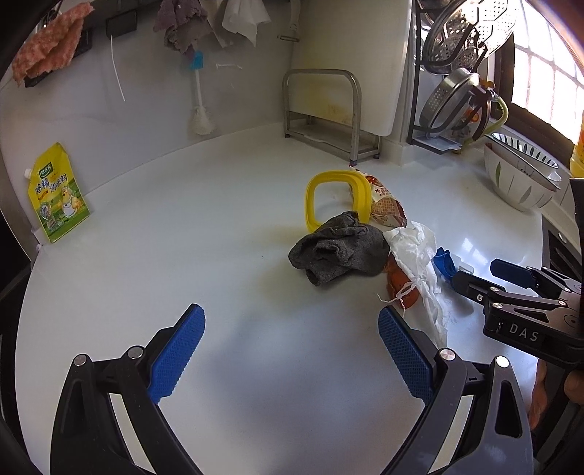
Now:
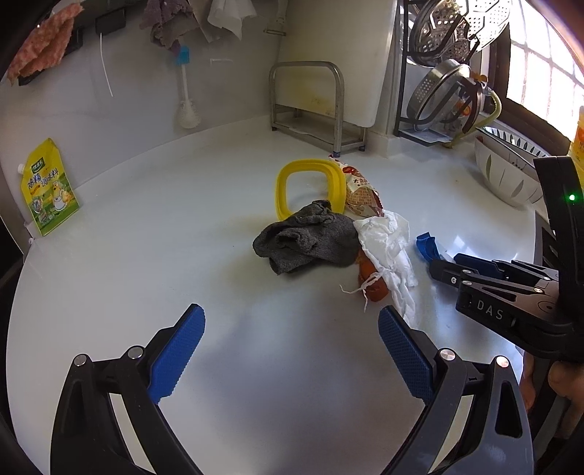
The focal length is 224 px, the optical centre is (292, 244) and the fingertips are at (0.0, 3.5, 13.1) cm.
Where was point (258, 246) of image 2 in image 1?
[293, 257]
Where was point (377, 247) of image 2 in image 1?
[408, 258]
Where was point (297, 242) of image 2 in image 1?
[336, 254]
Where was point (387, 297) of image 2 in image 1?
[416, 304]
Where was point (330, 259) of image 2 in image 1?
[363, 269]
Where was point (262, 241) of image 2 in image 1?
[298, 252]
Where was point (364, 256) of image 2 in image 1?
[394, 266]
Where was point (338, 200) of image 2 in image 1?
[364, 210]
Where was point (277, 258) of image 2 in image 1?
[317, 270]
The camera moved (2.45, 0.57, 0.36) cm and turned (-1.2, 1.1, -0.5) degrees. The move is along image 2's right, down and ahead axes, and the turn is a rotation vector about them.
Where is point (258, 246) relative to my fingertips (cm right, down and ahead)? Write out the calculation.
Same point in image 1: (293, 257)
Lens distortion: small
Without the rotation = (293, 257) rotated by (1.2, -1.1, 0.5) degrees = (289, 252)
Parallax in x = 289 - 258 = 31 px
Pixels from centre = 289 - 292 = -3 px
Depth = (focal length * move right - pixels from centre * move ahead) / parallax = (224 * 2.45 - (-3) * 0.36) / 31 = (548.8 - (-1.08)) / 31 = 549.88 / 31 = 17.7 cm
Right of the camera = (x - centre x) * depth / focal length = (258 - 292) * 17.7 / 224 = -2.7 cm
Down from the camera = (y - centre y) * depth / focal length = (246 - 244) * 17.7 / 224 = 0.2 cm
From the fingertips = (right, down, depth) - fingertips = (-2.7, 0.2, 17.7) - (0.0, 3.5, 13.1) = (-2.7, -3.3, 4.6) cm
Between the fingers? no
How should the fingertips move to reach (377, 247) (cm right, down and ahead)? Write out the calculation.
Same point in image 1: (408, 258)
Lens distortion: too large to triangulate
Depth by eye: about 15.1 cm
Right of the camera: about 6.1 cm
Down from the camera: about 0.2 cm
From the fingertips = (right, down, depth) - fingertips = (6.1, 0.2, 15.1) - (0.0, 3.5, 13.1) = (6.1, -3.3, 2.0) cm
Between the fingers? no
